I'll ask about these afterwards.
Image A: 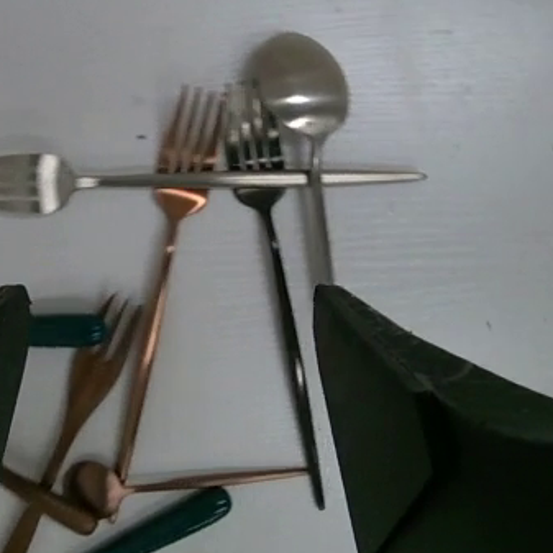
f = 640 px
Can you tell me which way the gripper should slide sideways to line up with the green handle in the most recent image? left
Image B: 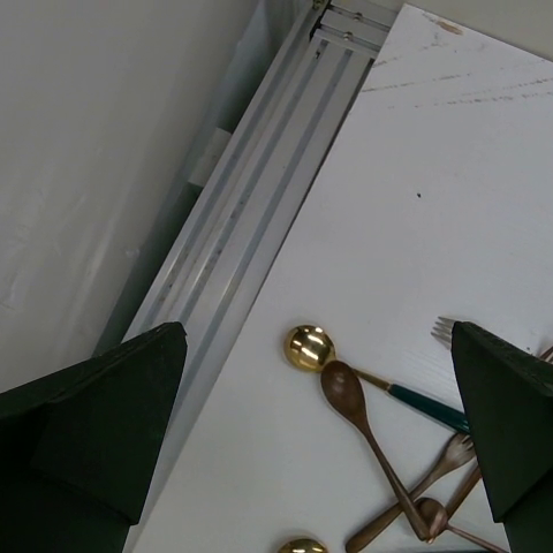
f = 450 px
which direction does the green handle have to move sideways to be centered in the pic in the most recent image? left
